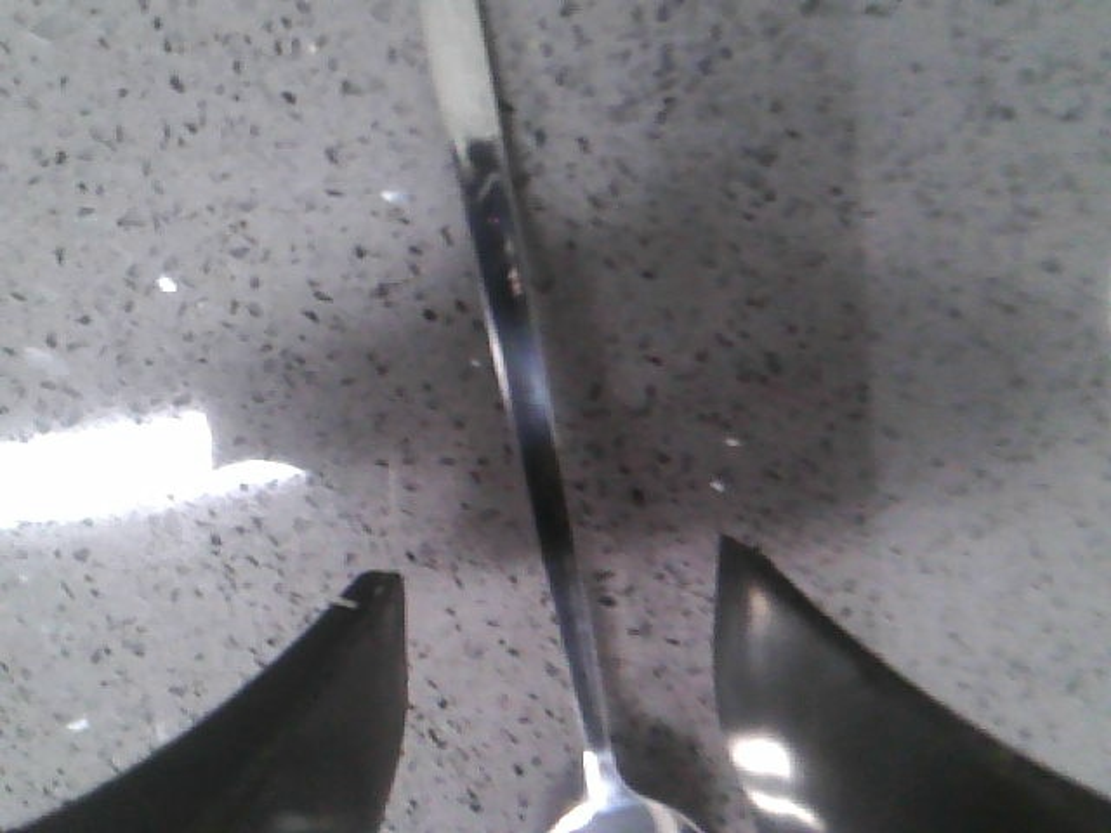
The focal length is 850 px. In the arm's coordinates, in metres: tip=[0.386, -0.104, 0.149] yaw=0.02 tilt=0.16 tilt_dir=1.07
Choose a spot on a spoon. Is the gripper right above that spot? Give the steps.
Spoon: pixel (611, 807)
Where the gripper would land: (552, 530)
Error right in the image ≈ 0.010 m
Error up in the image ≈ -0.057 m
Image right, in the arm's axes = (cos(yaw), sin(yaw)) = (cos(0.02), sin(0.02)) = (1.000, 0.020)
Image up, in the arm's axes = (-sin(yaw), cos(yaw)) = (-0.020, 1.000)
Move = error right × image right + error up × image up = 0.010 × (1.000, 0.020) + (-0.057) × (-0.020, 1.000) = (0.011, -0.057) m
Goal = tip + move = (0.386, -0.104) + (0.011, -0.057) = (0.397, -0.161) m
Distance to move = √(0.011² + (-0.057)²) = 0.058 m
Lined up (within 0.02 m)? 0.058 ≥ 0.02, so no
